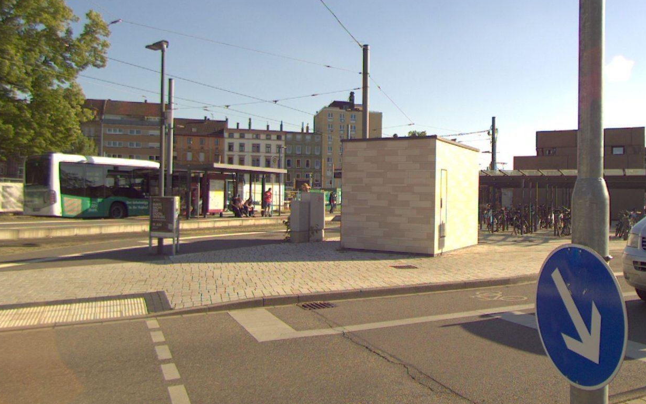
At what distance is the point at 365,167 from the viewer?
534 inches

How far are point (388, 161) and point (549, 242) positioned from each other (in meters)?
11.0

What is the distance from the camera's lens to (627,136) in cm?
4223

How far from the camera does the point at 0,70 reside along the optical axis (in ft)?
131

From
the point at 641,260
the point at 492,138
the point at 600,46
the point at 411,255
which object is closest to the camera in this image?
the point at 600,46

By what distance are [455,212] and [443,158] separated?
174 centimetres

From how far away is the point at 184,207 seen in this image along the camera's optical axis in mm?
28397

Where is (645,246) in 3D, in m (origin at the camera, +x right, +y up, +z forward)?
(4.44, -0.59, 6.73)

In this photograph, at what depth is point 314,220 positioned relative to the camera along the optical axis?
51.9 feet

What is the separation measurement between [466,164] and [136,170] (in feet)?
70.2

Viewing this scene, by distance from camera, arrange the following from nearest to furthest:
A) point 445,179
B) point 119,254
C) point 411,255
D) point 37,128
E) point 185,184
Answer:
1. point 119,254
2. point 411,255
3. point 445,179
4. point 185,184
5. point 37,128

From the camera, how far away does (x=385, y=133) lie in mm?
13223

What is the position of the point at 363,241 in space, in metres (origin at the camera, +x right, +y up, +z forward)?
(1.07, -0.99, 13.59)

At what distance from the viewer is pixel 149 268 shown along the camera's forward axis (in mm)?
9849

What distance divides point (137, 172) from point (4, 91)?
2385cm

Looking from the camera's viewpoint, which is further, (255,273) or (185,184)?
(185,184)

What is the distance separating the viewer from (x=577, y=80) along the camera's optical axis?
84.4 inches

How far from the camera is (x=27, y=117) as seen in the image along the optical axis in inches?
1621

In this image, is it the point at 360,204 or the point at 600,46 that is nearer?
the point at 600,46

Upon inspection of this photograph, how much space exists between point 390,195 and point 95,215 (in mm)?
17933

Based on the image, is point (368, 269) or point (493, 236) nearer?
point (368, 269)

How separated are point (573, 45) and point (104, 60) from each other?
53.4 meters

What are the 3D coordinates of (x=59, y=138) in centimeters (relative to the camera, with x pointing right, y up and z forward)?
(-2109, 498, 4427)
